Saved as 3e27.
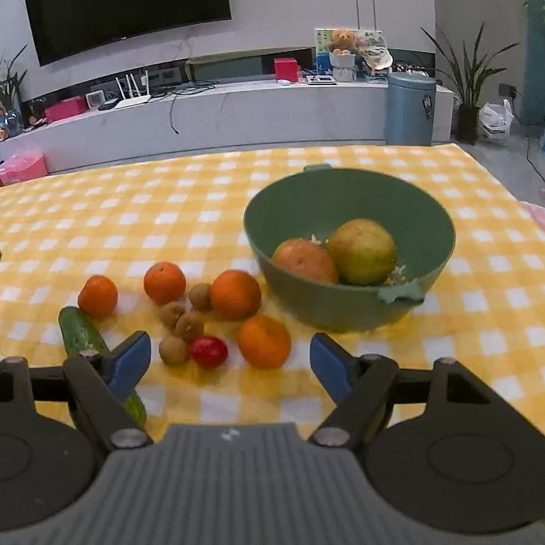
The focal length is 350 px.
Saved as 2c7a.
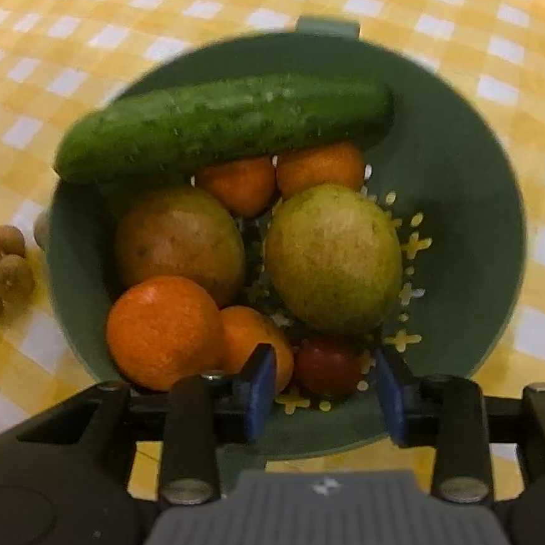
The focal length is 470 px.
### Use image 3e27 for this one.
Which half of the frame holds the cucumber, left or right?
Left

